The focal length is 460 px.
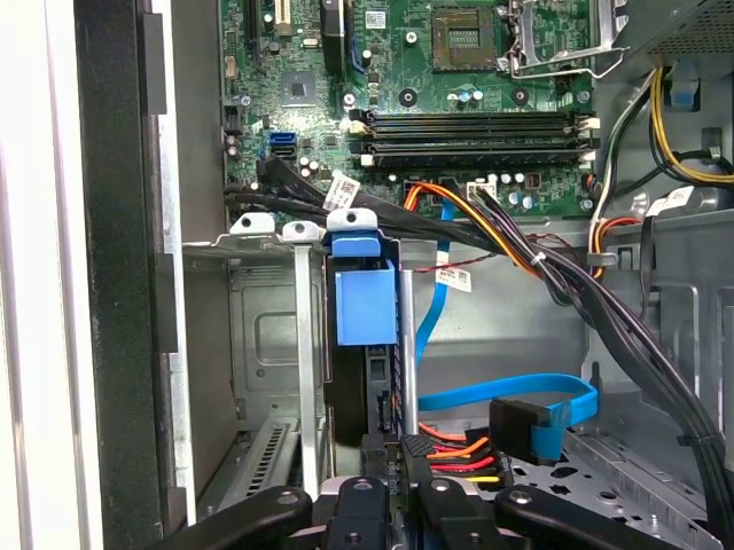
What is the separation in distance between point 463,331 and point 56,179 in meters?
0.301

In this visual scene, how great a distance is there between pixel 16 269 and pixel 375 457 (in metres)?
0.297

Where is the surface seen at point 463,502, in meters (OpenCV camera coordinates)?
(0.023, 0.052, 0.107)

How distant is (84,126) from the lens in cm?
13.7

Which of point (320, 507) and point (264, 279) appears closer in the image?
point (320, 507)

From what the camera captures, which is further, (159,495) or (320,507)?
(159,495)

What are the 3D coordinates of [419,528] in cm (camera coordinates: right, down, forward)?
(1.4, 6.2, 11.4)

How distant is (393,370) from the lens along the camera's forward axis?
0.549 ft

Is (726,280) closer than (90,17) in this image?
No

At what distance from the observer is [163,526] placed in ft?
0.468

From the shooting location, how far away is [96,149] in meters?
0.137

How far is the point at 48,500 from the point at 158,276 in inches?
10.83

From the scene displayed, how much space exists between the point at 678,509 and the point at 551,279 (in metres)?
0.119

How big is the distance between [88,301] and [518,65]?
28.8 centimetres

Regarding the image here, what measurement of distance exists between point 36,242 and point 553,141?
355mm

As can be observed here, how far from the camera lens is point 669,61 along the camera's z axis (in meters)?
0.286

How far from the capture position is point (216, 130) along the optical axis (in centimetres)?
27.4

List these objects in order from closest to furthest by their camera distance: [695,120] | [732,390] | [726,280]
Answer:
[732,390]
[726,280]
[695,120]

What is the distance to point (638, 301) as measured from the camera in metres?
0.246

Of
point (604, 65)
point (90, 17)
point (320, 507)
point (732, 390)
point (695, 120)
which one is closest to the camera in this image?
point (320, 507)

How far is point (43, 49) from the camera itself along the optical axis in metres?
0.306

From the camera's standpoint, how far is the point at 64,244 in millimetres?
309

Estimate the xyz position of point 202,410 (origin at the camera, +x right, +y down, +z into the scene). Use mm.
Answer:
(-80, 64, 224)
